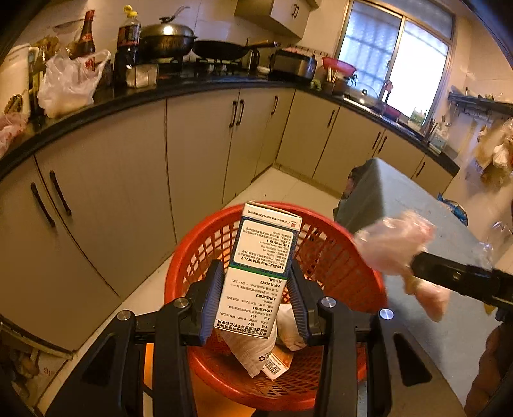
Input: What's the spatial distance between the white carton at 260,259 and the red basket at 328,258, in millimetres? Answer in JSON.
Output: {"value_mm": 154}
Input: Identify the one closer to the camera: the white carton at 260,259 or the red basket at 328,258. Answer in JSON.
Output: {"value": "white carton"}
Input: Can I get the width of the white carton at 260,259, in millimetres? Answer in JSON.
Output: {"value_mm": 33}
